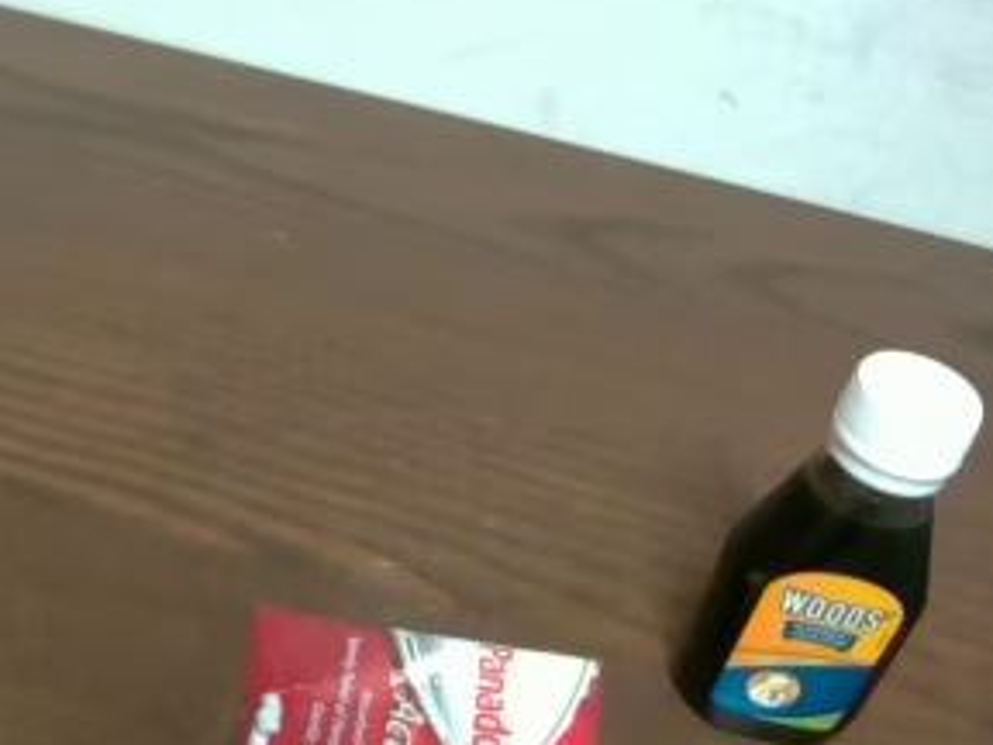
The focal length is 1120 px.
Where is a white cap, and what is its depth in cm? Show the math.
Pixel: (911, 405)
Endpoints: (874, 484), (934, 363)
Span in the image = √((934 - 874)² + (484 - 363)²) = 135 px
Real span ≈ 3.1 cm
Distance = focal length × real span / span in the image = 1120 × 3.1 / 135 = 25.7 cm
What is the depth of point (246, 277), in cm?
44.3
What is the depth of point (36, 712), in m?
0.28
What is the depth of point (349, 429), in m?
0.38
